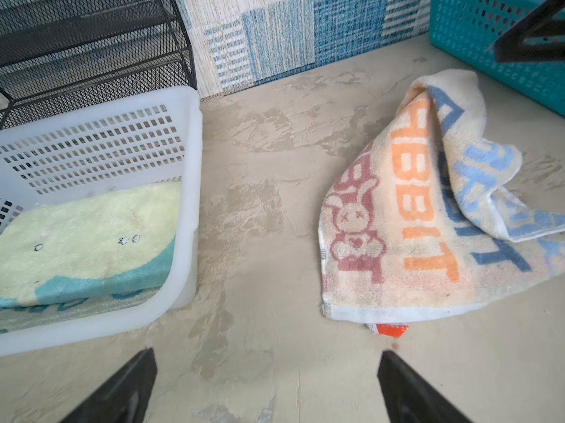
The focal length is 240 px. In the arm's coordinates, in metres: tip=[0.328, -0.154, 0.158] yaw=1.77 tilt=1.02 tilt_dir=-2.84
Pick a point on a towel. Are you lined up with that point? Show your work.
Towel: at (434, 243)
Going straight down, the gripper lands at: (292, 351)
Offset right in the image: about 0.142 m
Offset up in the image: about 0.080 m
Image right, in the arm's axes = (cos(yaw), sin(yaw)) = (cos(1.77), sin(1.77)) = (-0.198, 0.980)
Image up, in the arm's axes = (-sin(yaw), cos(yaw)) = (-0.980, -0.198)
Move = offset right * image right + offset up * image up = 0.142 * (-0.198, 0.980) + 0.080 * (-0.980, -0.198) = (-0.107, 0.123) m
Goal = tip + move = (0.328, -0.154) + (-0.107, 0.123) = (0.221, -0.031) m
Distance to move = sqrt((-0.107)^2 + 0.123^2) = 0.163 m
Lined up (within 0.02 m)? 0.163 >= 0.02, so no
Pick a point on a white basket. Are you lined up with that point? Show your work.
White basket: at (118, 144)
Going straight down, the gripper lands at: (292, 351)
Offset right in the image: about -0.221 m
Offset up in the image: about 0.238 m
Image right, in the arm's axes = (cos(yaw), sin(yaw)) = (cos(1.77), sin(1.77)) = (-0.198, 0.980)
Image up, in the arm's axes = (-sin(yaw), cos(yaw)) = (-0.980, -0.198)
Move = offset right * image right + offset up * image up = -0.221 * (-0.198, 0.980) + 0.238 * (-0.980, -0.198) = (-0.189, -0.264) m
Goal = tip + move = (0.328, -0.154) + (-0.189, -0.264) = (0.139, -0.418) m
Distance to move = sqrt((-0.189)^2 + (-0.264)^2) = 0.325 m
Lined up (within 0.02 m)? 0.325 >= 0.02, so no
